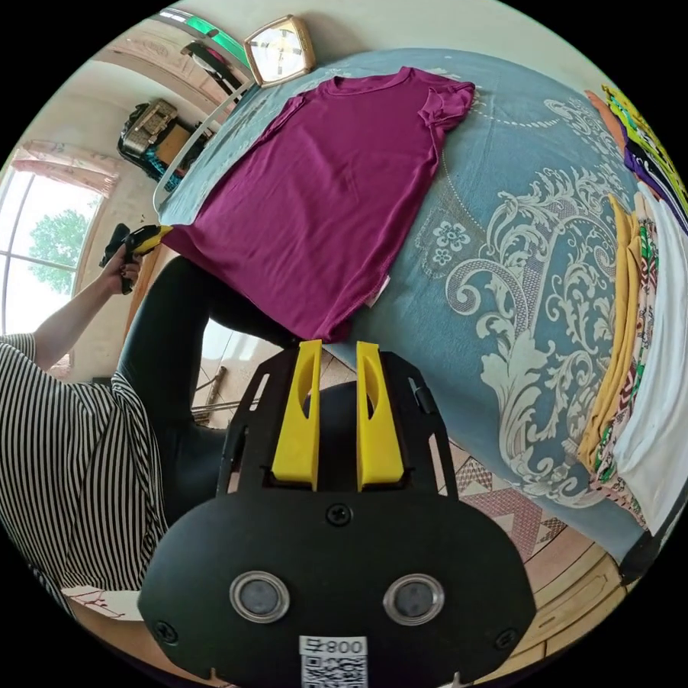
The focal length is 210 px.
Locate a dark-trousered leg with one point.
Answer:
[169,336]

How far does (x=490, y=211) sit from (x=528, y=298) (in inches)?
4.52

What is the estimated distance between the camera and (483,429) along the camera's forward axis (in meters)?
0.172

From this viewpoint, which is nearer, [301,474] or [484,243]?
[301,474]

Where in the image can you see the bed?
[521,229]

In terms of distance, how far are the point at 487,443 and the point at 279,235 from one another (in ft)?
1.286

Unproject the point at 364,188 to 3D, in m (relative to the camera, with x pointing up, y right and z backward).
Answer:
(0.221, 0.031, -0.259)

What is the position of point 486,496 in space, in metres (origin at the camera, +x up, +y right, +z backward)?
(-0.555, 0.531, -0.558)

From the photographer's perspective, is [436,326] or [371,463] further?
[436,326]

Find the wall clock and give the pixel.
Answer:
(279, 49)

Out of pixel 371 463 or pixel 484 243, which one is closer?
pixel 371 463

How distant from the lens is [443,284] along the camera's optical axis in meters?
0.206

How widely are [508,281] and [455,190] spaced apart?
137mm

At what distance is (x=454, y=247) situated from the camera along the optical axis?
205 millimetres

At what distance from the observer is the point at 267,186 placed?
35.7 centimetres

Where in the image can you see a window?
(35, 242)

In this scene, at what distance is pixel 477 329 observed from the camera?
185mm

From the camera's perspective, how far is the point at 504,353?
0.558ft

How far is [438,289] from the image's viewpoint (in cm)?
20.7

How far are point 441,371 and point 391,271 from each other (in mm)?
121

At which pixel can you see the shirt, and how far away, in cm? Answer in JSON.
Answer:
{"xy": [329, 200], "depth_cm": 27.9}

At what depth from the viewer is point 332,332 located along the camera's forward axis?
0.239 metres
